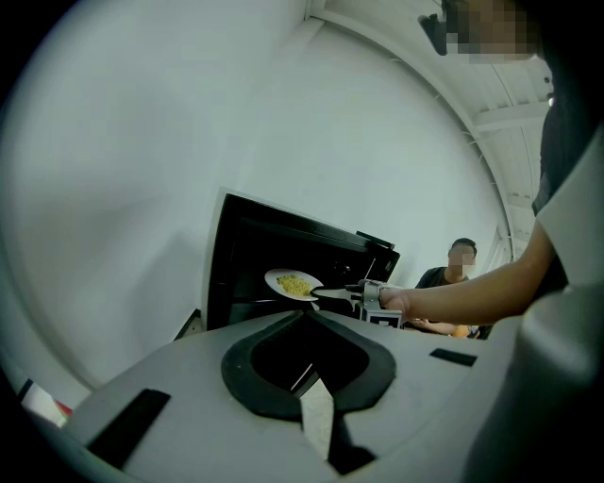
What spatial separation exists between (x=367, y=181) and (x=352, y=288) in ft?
2.96

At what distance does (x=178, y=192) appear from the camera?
1.592 ft

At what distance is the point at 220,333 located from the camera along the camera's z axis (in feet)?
0.23

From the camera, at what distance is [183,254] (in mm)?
633

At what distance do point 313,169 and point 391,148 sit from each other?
665mm

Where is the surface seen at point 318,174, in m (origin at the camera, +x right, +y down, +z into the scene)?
(0.102, -0.432, 0.872)

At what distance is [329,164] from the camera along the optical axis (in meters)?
0.86

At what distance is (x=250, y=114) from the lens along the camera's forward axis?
691mm

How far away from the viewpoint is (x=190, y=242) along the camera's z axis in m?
0.67

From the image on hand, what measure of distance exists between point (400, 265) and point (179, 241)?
161.9 centimetres

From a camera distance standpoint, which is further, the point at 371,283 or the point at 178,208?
the point at 178,208

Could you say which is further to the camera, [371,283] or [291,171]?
[291,171]

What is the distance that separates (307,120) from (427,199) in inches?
48.06

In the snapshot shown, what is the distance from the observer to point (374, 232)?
1.02 metres

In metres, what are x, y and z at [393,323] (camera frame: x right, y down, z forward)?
(0.145, 0.132, 0.189)

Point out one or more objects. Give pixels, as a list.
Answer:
- white plate (273, 277)

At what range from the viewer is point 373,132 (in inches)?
33.00

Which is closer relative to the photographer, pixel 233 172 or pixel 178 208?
pixel 178 208
